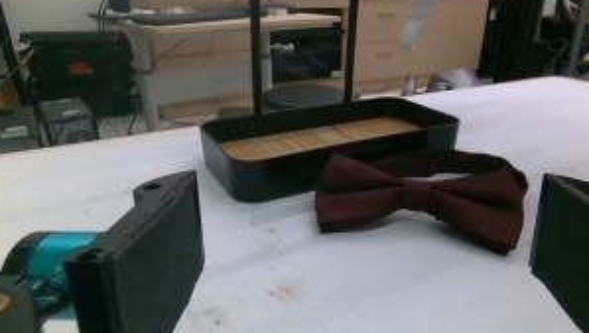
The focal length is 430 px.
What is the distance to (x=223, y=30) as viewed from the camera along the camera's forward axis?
144.0cm

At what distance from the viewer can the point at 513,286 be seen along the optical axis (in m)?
0.202

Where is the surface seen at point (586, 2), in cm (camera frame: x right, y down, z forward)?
(211.4, -118.7, 295.4)

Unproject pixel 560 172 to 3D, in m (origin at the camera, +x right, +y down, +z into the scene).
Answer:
(0.213, 0.005, 0.327)

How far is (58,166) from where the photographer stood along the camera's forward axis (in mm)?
351

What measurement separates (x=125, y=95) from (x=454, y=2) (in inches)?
94.61

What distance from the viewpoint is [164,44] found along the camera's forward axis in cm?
240.9

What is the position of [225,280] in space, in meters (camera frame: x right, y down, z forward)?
(-0.034, 0.057, 0.214)

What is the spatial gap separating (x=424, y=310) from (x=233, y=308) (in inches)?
3.43

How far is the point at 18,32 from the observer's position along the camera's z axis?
2631mm

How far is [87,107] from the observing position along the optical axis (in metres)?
1.651

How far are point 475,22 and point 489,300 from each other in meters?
3.573

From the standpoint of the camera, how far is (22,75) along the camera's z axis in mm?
2457

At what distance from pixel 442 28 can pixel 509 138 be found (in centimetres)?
310.6

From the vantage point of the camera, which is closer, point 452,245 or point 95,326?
point 95,326

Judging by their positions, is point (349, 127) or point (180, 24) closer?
point (349, 127)

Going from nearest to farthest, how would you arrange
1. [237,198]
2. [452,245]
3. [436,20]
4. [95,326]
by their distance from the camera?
[95,326] < [452,245] < [237,198] < [436,20]

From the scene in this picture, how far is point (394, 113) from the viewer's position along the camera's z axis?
1.380 feet

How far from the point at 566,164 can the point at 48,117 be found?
1.638m

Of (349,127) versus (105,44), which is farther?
(105,44)

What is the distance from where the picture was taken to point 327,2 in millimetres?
2678

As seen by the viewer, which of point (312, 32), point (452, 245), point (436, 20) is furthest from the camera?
point (436, 20)

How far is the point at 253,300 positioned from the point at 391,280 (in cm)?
6.8
